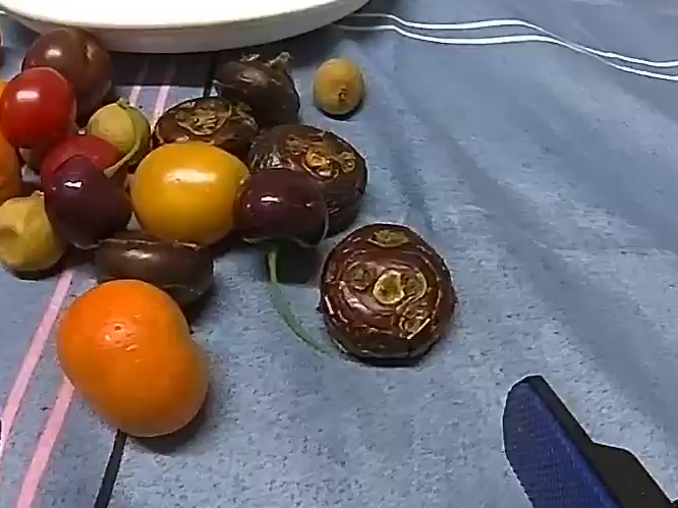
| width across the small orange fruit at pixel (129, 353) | 42mm |
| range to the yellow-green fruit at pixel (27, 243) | 200mm |
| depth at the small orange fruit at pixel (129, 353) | 146mm |
